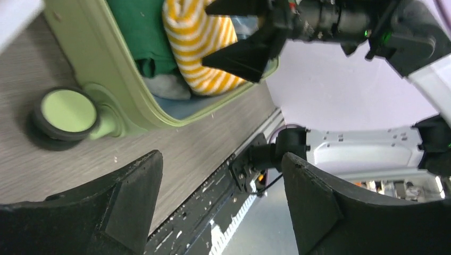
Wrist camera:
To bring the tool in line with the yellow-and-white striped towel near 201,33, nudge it left.
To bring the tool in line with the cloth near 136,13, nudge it left.
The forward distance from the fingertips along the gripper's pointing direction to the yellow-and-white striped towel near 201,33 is twenty centimetres.
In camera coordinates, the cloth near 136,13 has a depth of twenty-five centimetres.
